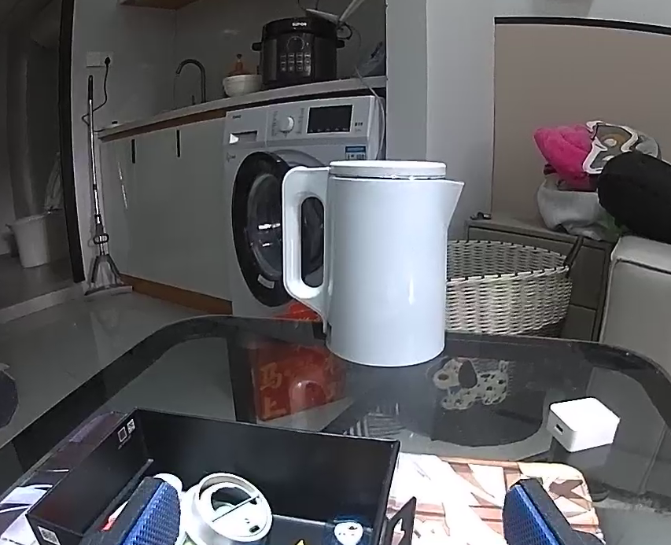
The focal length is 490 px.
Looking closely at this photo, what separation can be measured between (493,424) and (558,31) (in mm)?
1541

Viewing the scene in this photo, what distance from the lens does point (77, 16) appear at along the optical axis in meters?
2.11

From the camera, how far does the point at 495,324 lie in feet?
3.25

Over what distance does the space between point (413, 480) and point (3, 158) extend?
3.83 metres

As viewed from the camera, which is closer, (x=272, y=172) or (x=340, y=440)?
(x=340, y=440)

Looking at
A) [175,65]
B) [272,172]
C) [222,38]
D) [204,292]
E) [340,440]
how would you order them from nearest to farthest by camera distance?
1. [340,440]
2. [272,172]
3. [204,292]
4. [222,38]
5. [175,65]

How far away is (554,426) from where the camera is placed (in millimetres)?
381

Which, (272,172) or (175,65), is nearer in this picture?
(272,172)

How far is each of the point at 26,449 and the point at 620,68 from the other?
1.77 meters

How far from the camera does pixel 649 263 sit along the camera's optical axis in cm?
74.3

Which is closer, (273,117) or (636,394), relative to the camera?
(636,394)

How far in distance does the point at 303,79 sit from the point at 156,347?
1.21 m

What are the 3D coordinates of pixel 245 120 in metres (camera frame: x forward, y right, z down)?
(1.549, -0.296, -0.516)

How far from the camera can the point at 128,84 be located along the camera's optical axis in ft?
8.01

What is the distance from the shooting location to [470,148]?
146.9 centimetres

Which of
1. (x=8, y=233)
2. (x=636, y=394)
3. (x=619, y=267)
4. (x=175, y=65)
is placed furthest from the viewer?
(x=8, y=233)

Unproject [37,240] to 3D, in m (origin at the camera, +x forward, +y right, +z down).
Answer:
(3.135, -2.221, -0.335)

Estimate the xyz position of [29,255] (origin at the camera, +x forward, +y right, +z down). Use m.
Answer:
(3.122, -2.290, -0.228)

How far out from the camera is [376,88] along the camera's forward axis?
1307 millimetres

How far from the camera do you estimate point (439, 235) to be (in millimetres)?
525

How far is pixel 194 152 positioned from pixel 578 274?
4.921ft

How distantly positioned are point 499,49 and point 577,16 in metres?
0.32

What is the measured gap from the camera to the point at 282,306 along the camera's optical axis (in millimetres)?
1474
